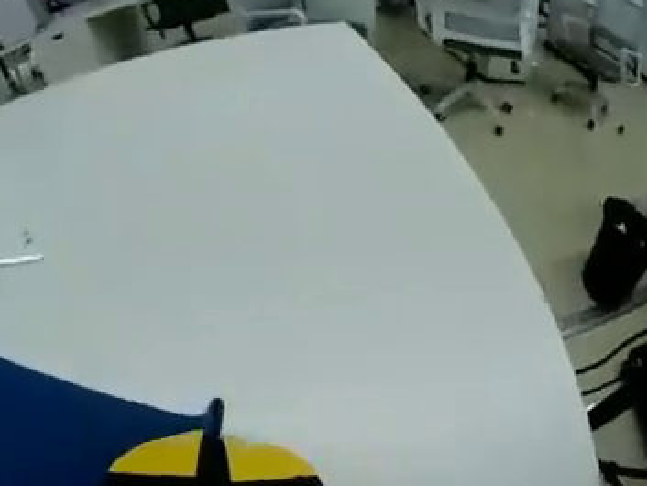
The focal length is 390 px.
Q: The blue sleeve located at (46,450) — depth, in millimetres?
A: 187
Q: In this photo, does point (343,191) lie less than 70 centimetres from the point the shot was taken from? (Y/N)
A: Y
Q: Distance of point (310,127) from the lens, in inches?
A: 17.7
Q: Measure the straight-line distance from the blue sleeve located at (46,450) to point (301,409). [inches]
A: 7.1
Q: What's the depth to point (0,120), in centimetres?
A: 61.9
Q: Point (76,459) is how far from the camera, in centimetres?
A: 18.7
